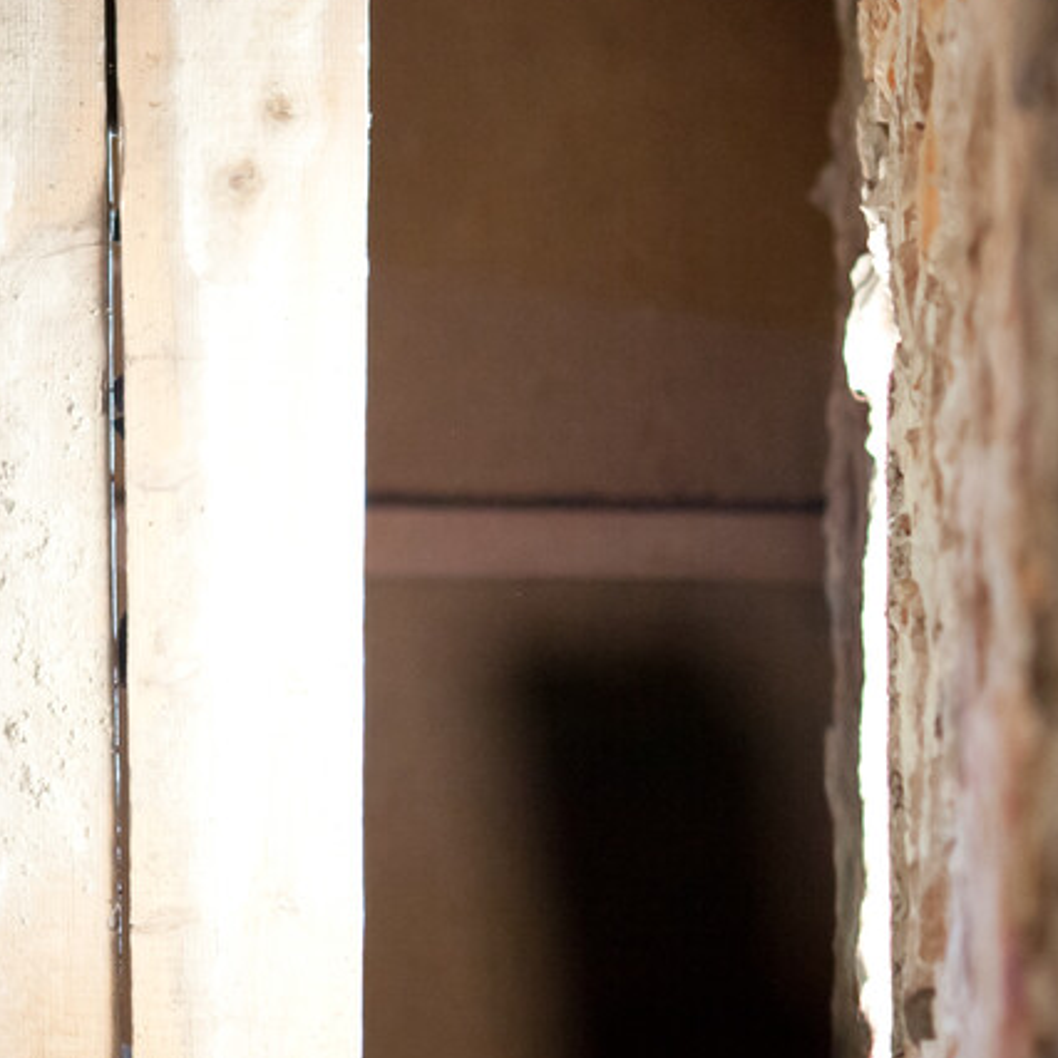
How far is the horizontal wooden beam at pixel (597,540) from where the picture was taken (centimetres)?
~301.4 centimetres
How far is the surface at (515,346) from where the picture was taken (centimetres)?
~303.1 centimetres
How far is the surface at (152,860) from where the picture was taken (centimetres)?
~178.0 centimetres
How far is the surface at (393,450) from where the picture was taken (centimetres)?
~302.1 centimetres
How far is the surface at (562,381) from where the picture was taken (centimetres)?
~302.8 centimetres
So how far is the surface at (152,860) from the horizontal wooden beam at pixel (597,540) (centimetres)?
~132.6 centimetres
